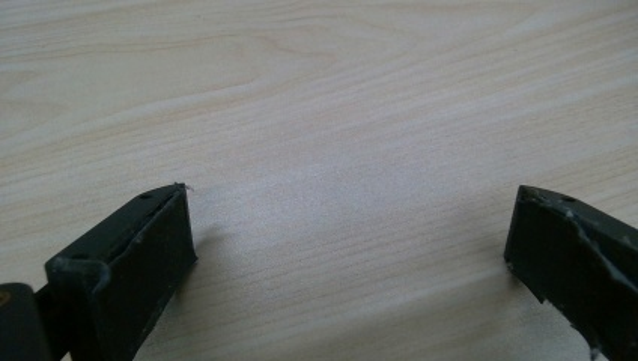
<question>Quick one: depth of the tabletop at (324, 97) (metres)?</question>
<answer>About 0.129 m</answer>
<question>The point at (78, 221) is it farther from camera than the point at (545, 65)? Write 1 for yes and 0 for no.</question>
<answer>0</answer>
<question>does the point at (291, 298) sit further than 0.22 m away from the lens
Write 1 for yes and 0 for no.</question>
<answer>0</answer>
<question>Where along the depth axis is the point at (276, 304), counting from the camera (metres)?</question>
<answer>About 0.098 m</answer>
<question>What is the distance between the camera and the point at (310, 32) (metres)?</question>
<answer>About 0.144 m</answer>
<question>From the camera, how far is the point at (23, 166) (metres)?</question>
<answer>About 0.117 m</answer>
